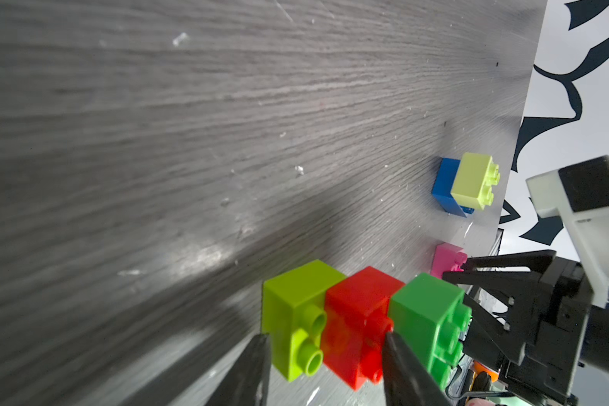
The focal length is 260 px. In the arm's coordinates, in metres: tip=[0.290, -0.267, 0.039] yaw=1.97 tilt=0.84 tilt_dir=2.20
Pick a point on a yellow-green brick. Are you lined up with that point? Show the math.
Yellow-green brick: at (297, 301)
Going straight down, the gripper lands at: (321, 349)
Offset right in the picture ≈ -0.006 m
Offset up in the picture ≈ 0.019 m
Picture right, in the arm's axes = (cos(yaw), sin(yaw)) = (cos(1.97), sin(1.97)) = (-0.389, 0.921)
Picture up, in the arm's axes = (-sin(yaw), cos(yaw)) = (-0.921, -0.389)
Move = offset right · picture right + offset up · picture up = -0.006 · (-0.389, 0.921) + 0.019 · (-0.921, -0.389) = (-0.015, -0.013) m
New position = tip + move = (0.290, -0.267) + (-0.015, -0.013) = (0.275, -0.280) m
Distance to move = √((-0.015)² + (-0.013)²) = 0.01985 m
Lined up (within 0.02 m)? 0.01985 < 0.02, so yes
